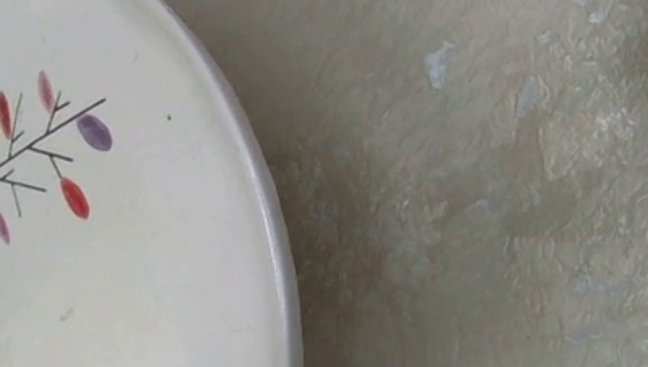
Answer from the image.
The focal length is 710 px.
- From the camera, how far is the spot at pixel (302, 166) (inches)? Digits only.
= 8.7
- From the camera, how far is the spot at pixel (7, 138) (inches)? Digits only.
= 8.0
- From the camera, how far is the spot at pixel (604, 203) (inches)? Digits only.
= 7.9
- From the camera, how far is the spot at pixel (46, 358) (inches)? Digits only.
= 7.9
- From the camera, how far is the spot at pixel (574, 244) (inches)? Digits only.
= 7.9
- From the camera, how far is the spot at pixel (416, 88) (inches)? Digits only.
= 8.4
